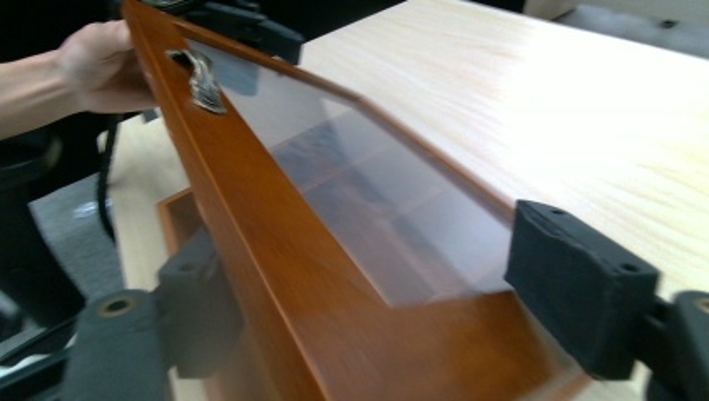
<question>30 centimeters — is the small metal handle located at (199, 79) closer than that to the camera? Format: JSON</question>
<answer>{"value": true}</answer>
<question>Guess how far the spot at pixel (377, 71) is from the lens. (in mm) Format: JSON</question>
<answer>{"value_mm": 493}</answer>
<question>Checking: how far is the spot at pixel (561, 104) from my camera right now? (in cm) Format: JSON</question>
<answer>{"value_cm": 37.6}</answer>
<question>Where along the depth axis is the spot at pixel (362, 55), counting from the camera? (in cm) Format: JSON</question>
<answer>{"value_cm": 53.3}</answer>
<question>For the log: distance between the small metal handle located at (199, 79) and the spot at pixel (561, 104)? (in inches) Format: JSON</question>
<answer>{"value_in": 14.3}</answer>
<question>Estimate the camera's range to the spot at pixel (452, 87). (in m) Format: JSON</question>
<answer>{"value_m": 0.432}</answer>
